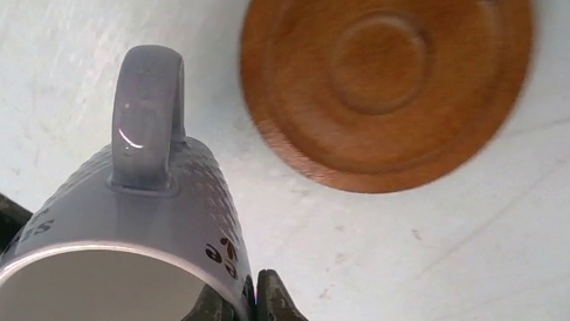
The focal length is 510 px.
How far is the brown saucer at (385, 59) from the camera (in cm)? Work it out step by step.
Actual span: about 10.8 cm
Edges: (240, 64), (529, 64)
Span in pixels = 529 - 240 = 289 px
Distance from the camera = focal length * actual span / span in pixels = 510 * 10.8 / 289 = 19.1 cm
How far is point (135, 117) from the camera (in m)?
0.111
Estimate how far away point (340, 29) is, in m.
0.191
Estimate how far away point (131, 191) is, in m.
0.119
